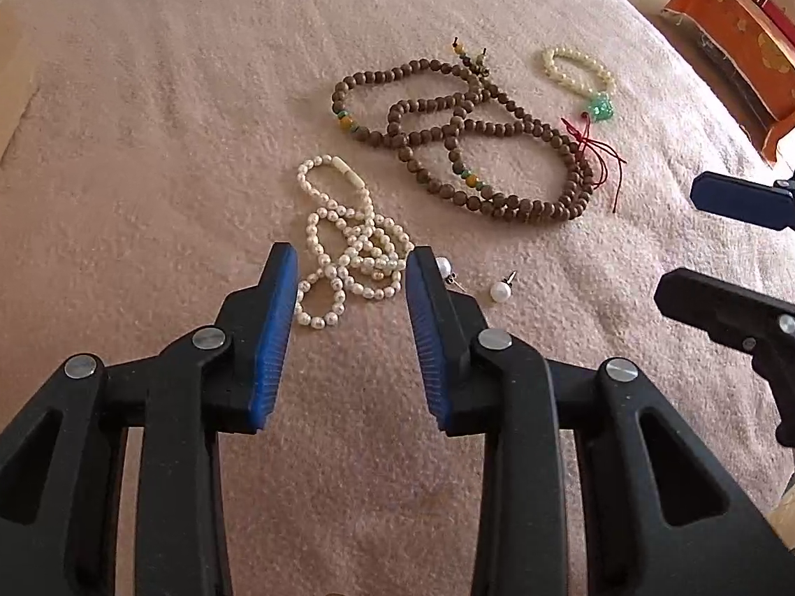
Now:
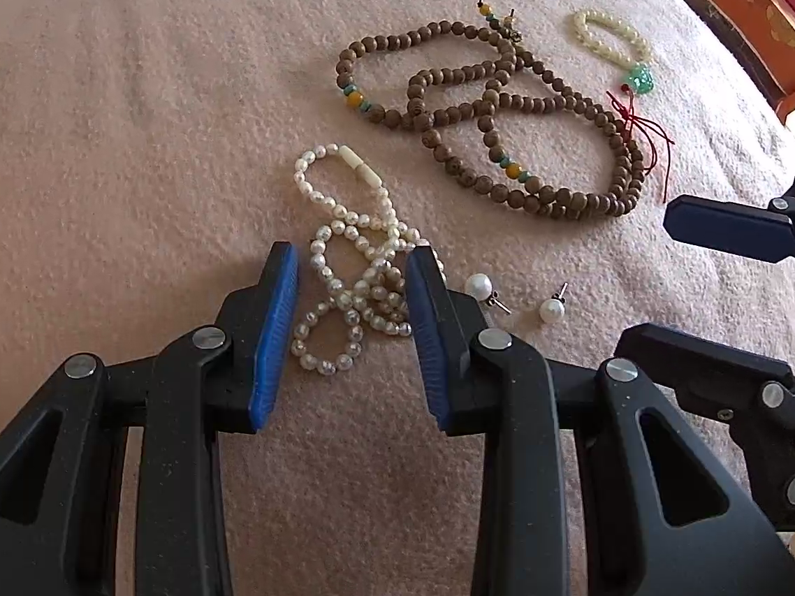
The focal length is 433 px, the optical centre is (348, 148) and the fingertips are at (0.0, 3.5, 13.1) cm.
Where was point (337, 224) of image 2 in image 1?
[327, 212]
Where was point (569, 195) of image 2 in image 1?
[517, 200]
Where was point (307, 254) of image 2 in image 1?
[304, 235]
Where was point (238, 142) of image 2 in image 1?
[254, 151]
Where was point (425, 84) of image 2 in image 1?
[402, 111]
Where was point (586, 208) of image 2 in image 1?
[533, 212]
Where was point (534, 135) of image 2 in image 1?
[494, 153]
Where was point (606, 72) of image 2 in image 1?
[568, 101]
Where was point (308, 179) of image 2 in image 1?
[308, 179]
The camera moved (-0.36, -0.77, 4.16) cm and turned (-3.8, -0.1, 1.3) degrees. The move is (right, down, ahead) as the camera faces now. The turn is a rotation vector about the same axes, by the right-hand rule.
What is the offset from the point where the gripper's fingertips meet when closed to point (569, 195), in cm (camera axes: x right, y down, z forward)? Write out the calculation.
Match in image 1: (517, 200)
Lens distortion: too large to triangulate
Estimated depth ≈ 14.3 cm
Right of the camera ≈ 8.1 cm
Down from the camera ≈ 1.7 cm
From the fingertips = (right, down, depth) − fingertips = (8.1, 1.7, 14.3) − (0.0, 3.5, 13.1) = (8.1, -1.8, 1.2) cm
Between the fingers? no
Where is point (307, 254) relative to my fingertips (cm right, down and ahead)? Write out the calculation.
Match in image 1: (304, 235)
Lens distortion: small
With the camera's turn undone = (304, 235) rotated by (3.8, 0.1, -1.3) degrees = (307, 206)
Parallax in y = 206 − 254 = -48 px
Pixels from centre = 206 − 148 = 58 px
Depth = (focal length × move down − pixels from centre × move ahead) / parallax = (433 × (-0.77) − 58 × 4.16) / (-48) = (-333.41 − 241.28) / (-48) = -574.69 / (-48) = 12.0 cm
Right of the camera = (x − centre x) × depth / focal length = (307 − 348) × 12.0 / 433 = -1.1 cm
Down from the camera = (y − centre y) × depth / focal length = (254 − 148) × 12.0 / 433 = 2.9 cm
From the fingertips = (right, down, depth) − fingertips = (-1.1, 2.9, 12.0) − (0.0, 3.5, 13.1) = (-1.1, -0.6, -1.1) cm
Between the fingers? yes
